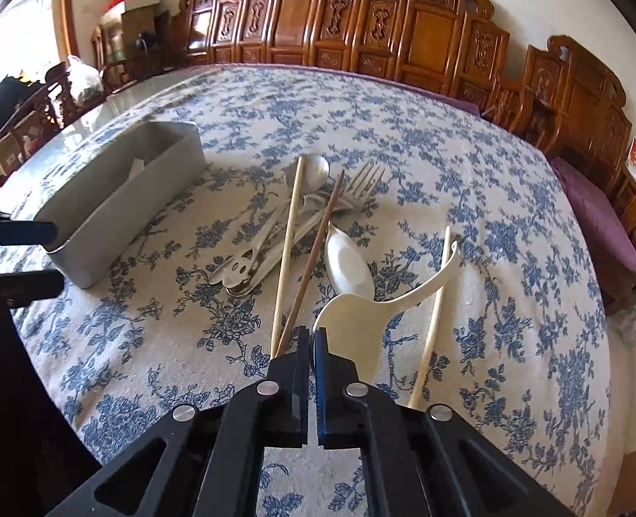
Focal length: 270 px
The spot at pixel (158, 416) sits 12.7 centimeters from the camera.
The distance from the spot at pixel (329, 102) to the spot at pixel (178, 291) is 42.9 centimeters.
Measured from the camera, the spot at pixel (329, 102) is 44.2 centimeters away.
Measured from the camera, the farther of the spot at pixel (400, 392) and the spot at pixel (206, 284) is the spot at pixel (206, 284).
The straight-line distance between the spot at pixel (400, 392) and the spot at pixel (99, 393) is 21.2 centimeters.
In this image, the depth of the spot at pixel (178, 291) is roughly 18.6 centimeters.
